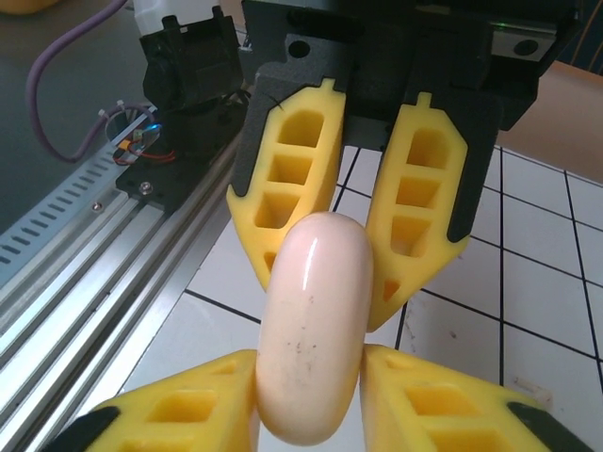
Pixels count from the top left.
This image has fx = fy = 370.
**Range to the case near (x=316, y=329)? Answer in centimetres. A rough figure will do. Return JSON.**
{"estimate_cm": 7}

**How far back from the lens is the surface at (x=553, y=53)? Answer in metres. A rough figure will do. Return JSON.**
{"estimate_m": 0.11}

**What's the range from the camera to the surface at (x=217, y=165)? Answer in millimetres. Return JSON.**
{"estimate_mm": 436}

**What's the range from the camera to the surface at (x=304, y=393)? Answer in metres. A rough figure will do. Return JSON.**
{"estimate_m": 0.07}

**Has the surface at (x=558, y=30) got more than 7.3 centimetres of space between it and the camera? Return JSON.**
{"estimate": true}

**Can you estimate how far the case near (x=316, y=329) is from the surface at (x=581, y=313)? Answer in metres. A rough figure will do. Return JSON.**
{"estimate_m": 0.45}

